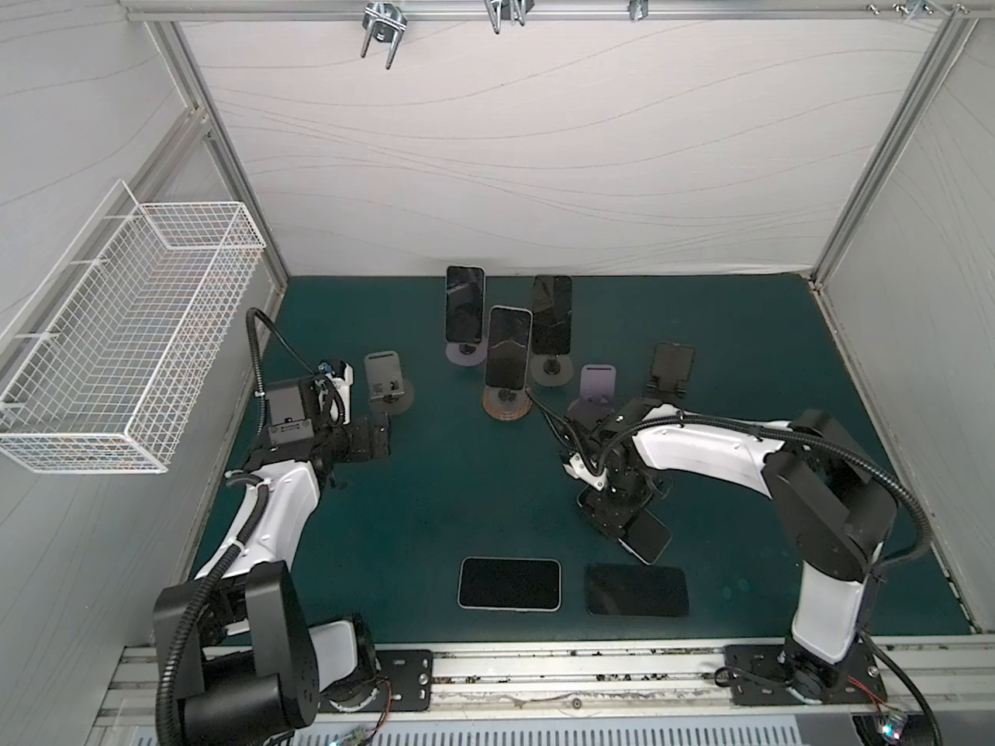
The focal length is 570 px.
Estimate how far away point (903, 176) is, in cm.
102.8
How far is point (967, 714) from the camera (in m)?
0.76
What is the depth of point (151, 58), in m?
0.86
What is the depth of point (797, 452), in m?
0.54
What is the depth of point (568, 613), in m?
0.81
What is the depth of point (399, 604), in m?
0.81
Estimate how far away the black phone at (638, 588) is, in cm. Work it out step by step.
True span ≈ 14.9 cm
Edge pixels: (587, 588), (688, 588)
Span in pixels = 688 - 587 = 101 px
Distance from the camera = focal length × true span / span in pixels = 570 × 14.9 / 101 = 84.1 cm
